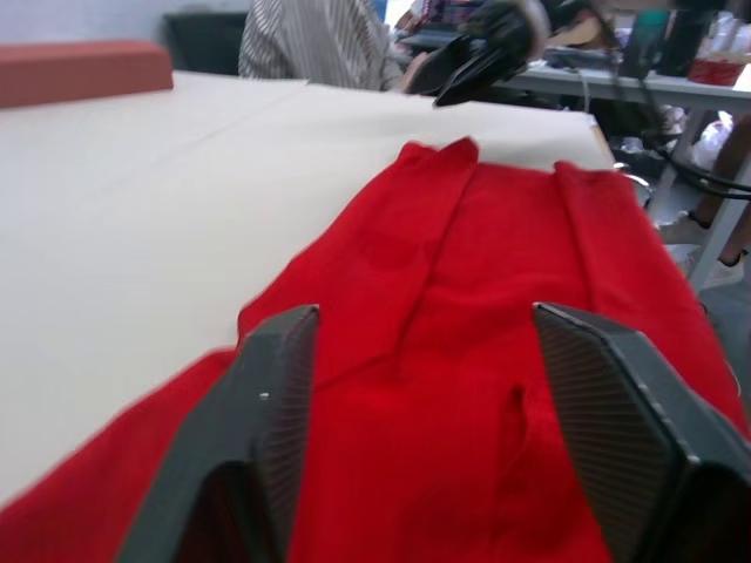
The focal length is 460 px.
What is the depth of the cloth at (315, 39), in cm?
92.9
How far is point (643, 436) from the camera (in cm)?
6.1
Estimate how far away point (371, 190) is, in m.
0.35
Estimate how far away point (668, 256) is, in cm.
27.5
